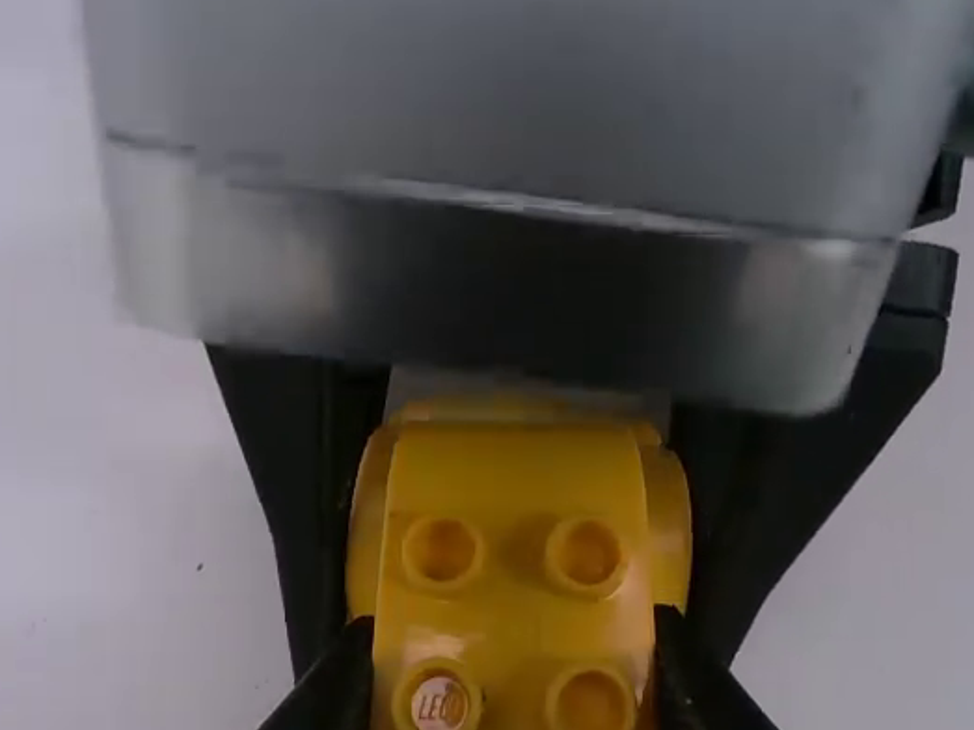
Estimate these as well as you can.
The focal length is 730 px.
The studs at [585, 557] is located 2.0 cm from the end effector's fingertips.
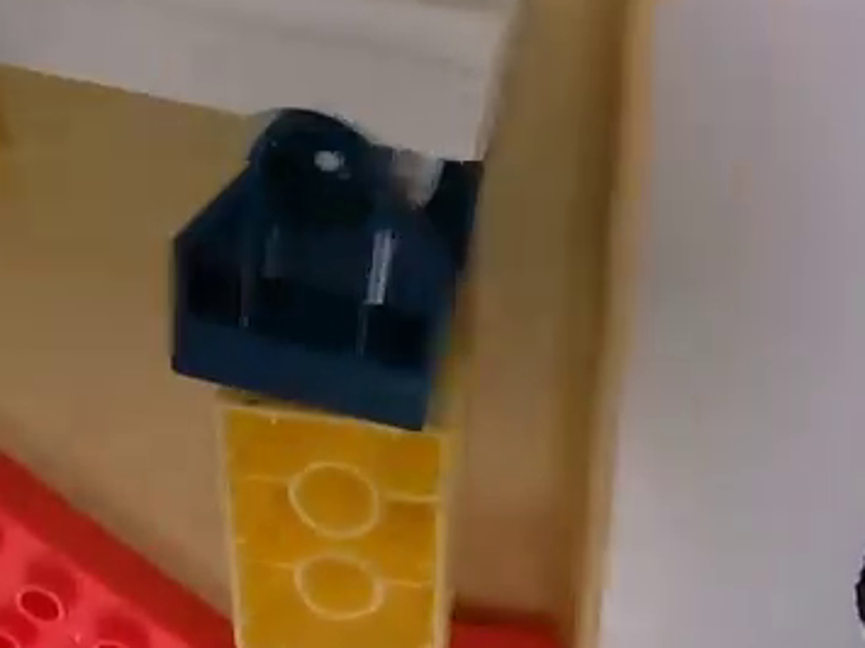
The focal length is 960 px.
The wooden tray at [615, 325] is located 5.4 cm from the end effector's fingertips.
